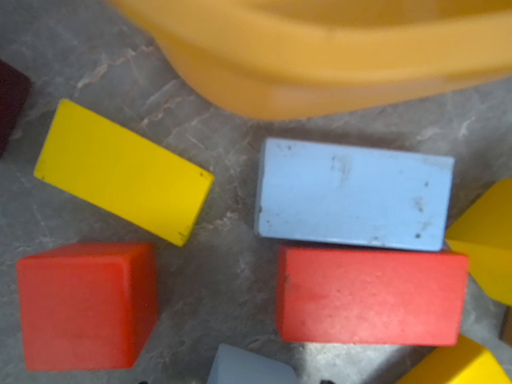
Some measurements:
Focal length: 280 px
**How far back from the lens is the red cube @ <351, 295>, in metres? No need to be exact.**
0.09

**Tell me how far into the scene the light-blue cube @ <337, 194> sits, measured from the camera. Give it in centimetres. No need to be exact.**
9

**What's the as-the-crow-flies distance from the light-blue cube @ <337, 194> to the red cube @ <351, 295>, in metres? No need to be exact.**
0.03

